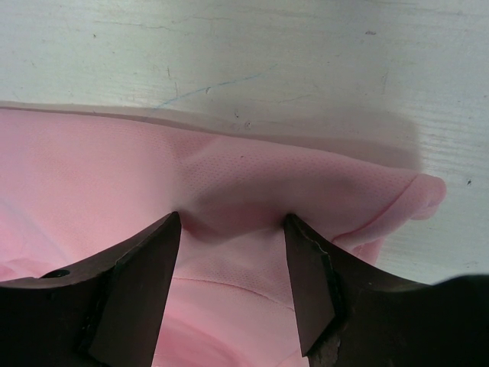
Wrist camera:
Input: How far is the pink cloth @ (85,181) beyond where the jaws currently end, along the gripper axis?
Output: 2.3 cm.
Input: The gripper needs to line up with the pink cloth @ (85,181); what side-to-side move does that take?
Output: Left: 8.0 cm.
